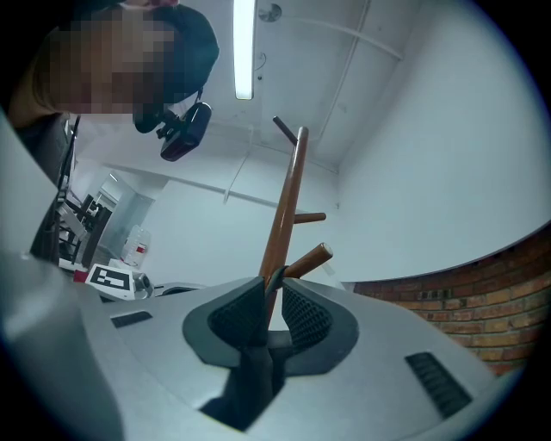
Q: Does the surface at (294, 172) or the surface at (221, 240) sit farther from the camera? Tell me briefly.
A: Farther: the surface at (221, 240)
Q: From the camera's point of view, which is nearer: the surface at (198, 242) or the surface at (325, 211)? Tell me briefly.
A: Closer: the surface at (198, 242)
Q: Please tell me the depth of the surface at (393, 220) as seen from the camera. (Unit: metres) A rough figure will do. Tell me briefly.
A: I'd say 0.7 metres.
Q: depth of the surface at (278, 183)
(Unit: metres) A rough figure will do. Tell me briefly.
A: About 1.7 metres from the camera.
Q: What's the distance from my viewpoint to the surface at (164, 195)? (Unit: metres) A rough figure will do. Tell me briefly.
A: Depth: 1.5 metres.
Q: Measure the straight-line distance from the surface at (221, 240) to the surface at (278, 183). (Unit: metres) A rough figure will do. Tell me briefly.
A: roughly 1.0 metres
